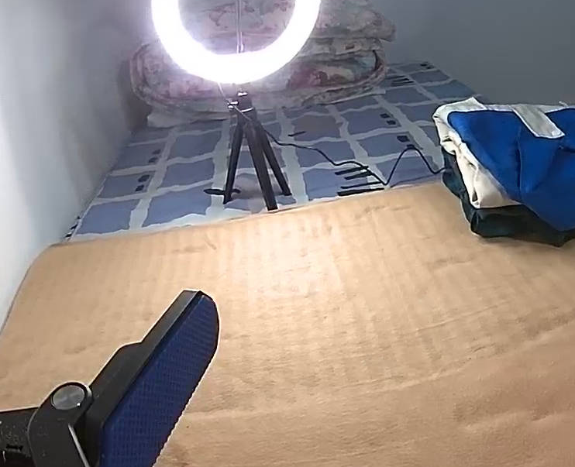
Give the depth of the spot at 226,274 relative to the camera. In cm, please. Number only.
64.0
Give the depth of the spot at 404,359 relative to the camera. In cm, please. Number only.
46.6
Give the depth of the spot at 346,324 relative to the camera. In cm, please. Number only.
52.6
Give the depth of the spot at 263,316 relative to the camera. In cm, please. Number only.
55.8
Give the depth of the spot at 351,347 relative to the camera. In cm, please. Number only.
49.4
Give the depth of the spot at 91,168 relative to the camera. In cm, please. Number only.
106.6
how far apart the spot at 404,359 and the spot at 346,324
In cm, please. Number only.
8.3
Estimate depth: the spot at 333,365. In cm, please. Number only.
47.6
